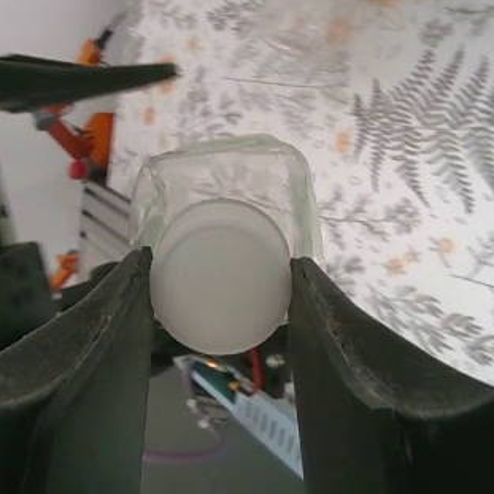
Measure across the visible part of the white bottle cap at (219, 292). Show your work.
True size ≈ 3.5 cm
Edges: (219, 200), (219, 355)
Size in the image = 355 - 200 = 155 px
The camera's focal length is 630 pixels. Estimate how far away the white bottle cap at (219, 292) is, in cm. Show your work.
Depth = focal length · true size / size in the image = 630 · 3.5 / 155 = 14.2 cm
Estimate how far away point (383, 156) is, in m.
0.43
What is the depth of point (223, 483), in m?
0.58
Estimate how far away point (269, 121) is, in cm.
51.9
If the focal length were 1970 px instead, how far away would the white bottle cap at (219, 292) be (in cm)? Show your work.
Depth = focal length · true size / size in the image = 1970 · 3.5 / 155 = 44.5 cm
